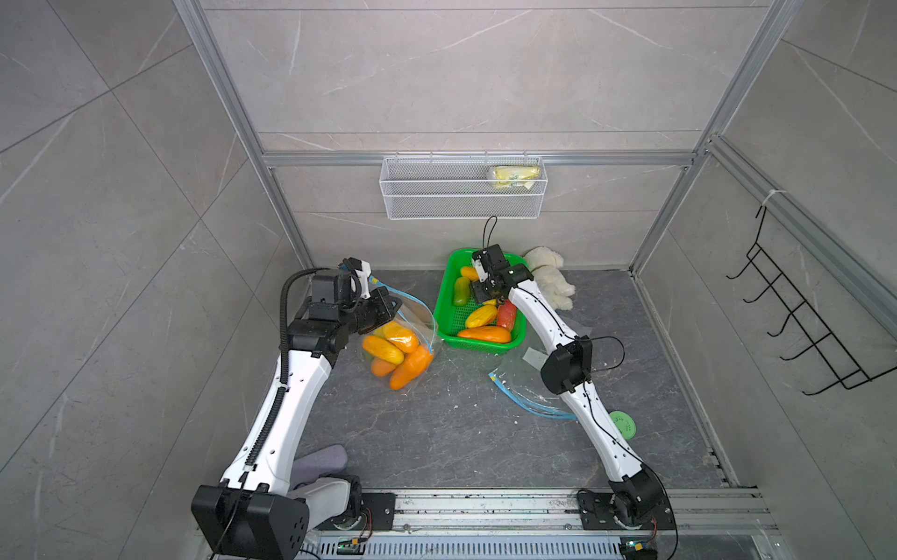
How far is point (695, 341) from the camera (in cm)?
99.0
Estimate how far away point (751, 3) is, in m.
0.70
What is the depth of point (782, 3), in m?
0.68
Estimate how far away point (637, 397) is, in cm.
92.9
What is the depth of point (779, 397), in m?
0.74
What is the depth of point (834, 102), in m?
0.62
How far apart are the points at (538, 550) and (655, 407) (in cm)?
47.3
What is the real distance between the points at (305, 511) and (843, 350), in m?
0.91
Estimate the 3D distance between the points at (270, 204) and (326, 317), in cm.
65.8
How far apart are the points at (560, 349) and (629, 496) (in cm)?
30.2
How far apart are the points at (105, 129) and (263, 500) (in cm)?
62.1
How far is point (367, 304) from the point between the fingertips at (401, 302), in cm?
11.5
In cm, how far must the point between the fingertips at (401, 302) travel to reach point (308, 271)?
21.6
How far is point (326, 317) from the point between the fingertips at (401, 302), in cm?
21.9
